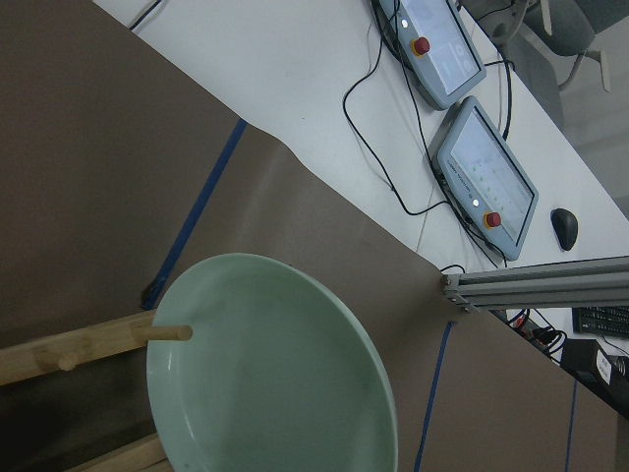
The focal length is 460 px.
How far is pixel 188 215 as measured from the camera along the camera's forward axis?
43.7 centimetres

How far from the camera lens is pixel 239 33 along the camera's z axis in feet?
2.069

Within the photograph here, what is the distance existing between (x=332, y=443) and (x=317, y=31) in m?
0.643

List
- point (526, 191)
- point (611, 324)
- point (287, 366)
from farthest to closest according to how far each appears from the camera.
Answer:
point (611, 324) > point (526, 191) > point (287, 366)

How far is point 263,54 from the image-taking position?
65.3cm

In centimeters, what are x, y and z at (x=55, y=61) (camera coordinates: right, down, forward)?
(-22.0, -15.0, 38.7)

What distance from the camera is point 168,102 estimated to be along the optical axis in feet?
1.453

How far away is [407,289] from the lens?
611mm

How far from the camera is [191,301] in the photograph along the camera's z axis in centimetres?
31.3

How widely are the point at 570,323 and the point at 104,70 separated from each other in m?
1.132

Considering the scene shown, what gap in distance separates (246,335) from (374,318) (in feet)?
0.950

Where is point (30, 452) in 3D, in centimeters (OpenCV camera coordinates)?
(-20.9, 15.8, 33.3)

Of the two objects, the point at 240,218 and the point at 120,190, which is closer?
the point at 120,190

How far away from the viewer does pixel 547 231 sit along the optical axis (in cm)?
110.7

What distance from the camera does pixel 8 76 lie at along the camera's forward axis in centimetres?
36.3

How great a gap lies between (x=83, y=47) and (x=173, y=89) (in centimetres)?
8.4

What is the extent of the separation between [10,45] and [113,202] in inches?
5.79

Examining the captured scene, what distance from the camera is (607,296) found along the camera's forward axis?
508mm

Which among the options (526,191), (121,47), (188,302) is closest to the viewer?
(188,302)

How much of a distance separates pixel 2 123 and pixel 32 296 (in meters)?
0.138

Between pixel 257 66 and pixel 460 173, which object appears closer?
pixel 257 66

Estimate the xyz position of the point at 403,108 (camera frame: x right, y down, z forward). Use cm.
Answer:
(16.2, -23.5, 83.0)
